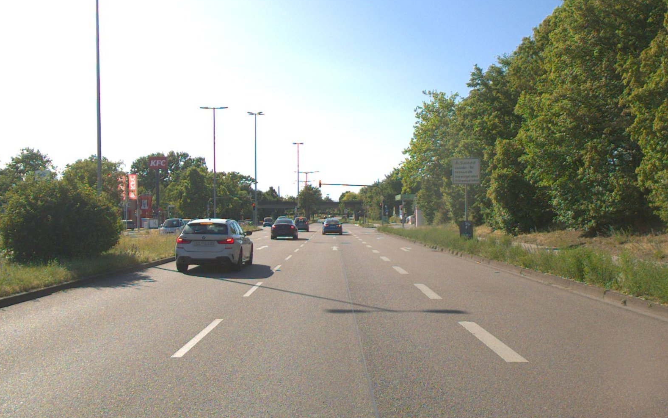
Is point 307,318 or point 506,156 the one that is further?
point 506,156

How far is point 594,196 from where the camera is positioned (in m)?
27.0

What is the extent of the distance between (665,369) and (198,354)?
4984 mm

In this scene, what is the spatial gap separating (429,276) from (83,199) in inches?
373

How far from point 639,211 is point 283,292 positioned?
18.2 metres

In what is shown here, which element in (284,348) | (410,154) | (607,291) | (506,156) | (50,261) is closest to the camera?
(284,348)

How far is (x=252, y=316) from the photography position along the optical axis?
34.3ft

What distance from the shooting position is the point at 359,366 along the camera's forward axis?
274 inches

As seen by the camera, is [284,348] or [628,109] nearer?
[284,348]

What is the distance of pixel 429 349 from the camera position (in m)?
7.93

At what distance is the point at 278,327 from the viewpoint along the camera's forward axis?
9615 mm

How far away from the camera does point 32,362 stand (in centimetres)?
706

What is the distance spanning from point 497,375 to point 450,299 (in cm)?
637

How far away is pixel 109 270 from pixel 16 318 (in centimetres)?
729

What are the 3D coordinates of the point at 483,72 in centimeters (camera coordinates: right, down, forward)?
(1272, -1109, 5824)

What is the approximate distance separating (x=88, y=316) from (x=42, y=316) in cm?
70

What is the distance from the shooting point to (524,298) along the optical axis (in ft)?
43.3

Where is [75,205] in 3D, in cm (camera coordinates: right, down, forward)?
(-680, -9, 1808)

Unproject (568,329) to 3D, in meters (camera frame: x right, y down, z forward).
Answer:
(3.31, 1.62, 9.57)

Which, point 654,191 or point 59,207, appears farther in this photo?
point 654,191

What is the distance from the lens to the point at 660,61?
2022 centimetres

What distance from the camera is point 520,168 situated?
1491 inches

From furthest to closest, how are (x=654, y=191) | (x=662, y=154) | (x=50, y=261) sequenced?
(x=654, y=191)
(x=662, y=154)
(x=50, y=261)
